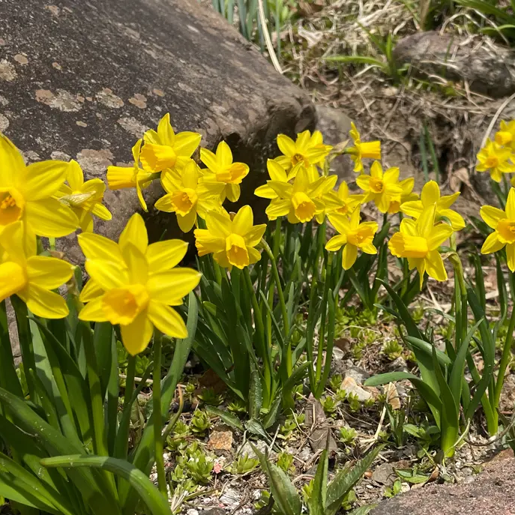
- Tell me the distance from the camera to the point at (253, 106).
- 70.5 cm
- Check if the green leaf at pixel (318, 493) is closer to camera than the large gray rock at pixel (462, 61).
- Yes
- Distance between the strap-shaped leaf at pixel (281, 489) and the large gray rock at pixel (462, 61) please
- 83.7 cm
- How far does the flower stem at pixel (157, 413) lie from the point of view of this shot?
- 36.1 cm
